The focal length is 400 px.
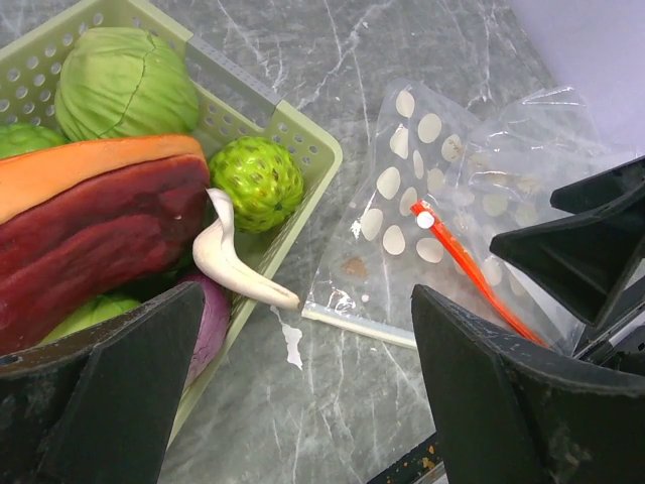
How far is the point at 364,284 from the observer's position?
37.1 cm

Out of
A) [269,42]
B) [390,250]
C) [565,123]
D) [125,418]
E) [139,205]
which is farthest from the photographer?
[565,123]

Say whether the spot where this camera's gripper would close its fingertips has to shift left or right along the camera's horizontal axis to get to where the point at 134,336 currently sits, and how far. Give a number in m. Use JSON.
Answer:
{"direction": "left", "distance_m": 0.047}

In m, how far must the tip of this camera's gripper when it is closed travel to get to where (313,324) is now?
0.196

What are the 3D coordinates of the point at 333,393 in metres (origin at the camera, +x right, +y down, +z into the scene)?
(0.010, 0.123, 0.325)

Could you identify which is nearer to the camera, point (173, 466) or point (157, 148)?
point (157, 148)

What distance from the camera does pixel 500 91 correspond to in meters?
0.574

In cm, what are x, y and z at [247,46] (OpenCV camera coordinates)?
(-7.8, -20.9, 41.5)

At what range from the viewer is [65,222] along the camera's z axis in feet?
0.633

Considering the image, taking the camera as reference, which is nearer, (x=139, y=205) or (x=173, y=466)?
(x=139, y=205)

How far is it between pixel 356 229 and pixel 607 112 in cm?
55.6

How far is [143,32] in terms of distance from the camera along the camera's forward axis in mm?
268

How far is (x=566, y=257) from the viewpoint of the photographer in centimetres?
22.7

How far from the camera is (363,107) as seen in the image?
1.477 feet

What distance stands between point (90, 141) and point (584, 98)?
0.750m

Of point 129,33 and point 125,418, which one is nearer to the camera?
point 125,418

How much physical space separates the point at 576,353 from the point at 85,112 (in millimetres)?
530

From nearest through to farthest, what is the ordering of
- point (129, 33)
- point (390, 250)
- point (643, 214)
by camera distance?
point (643, 214)
point (129, 33)
point (390, 250)

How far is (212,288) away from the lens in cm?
23.6

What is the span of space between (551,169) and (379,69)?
0.274 m

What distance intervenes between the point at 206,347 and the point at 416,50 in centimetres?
49.0

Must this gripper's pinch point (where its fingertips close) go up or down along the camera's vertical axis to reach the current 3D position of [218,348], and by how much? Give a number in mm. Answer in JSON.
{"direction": "down", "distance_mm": 38}

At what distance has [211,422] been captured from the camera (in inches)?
11.13

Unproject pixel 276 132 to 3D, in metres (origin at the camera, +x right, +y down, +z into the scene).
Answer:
(-0.036, -0.090, 0.316)

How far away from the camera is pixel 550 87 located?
0.637m

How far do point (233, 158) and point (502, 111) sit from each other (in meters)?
0.436

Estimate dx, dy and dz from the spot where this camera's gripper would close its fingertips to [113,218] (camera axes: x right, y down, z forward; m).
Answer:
(-0.113, -0.033, 0.062)
